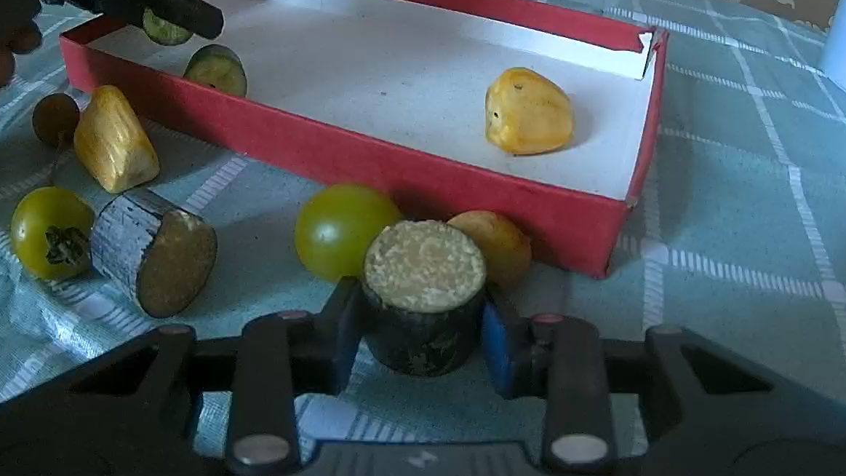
Query: From end to end, how long is the dark cucumber stub located at x=422, y=270?
Result: Probably 4.1 cm.
Query: I need to know which of the red box and the dark cucumber stub located at x=422, y=270 is farther from the camera.
Result: The red box is the more distant one.
Query: What is the true 3D distance from the dark cucumber stub located at x=422, y=270 to the red box located at x=369, y=73?
Result: ~19.9 cm
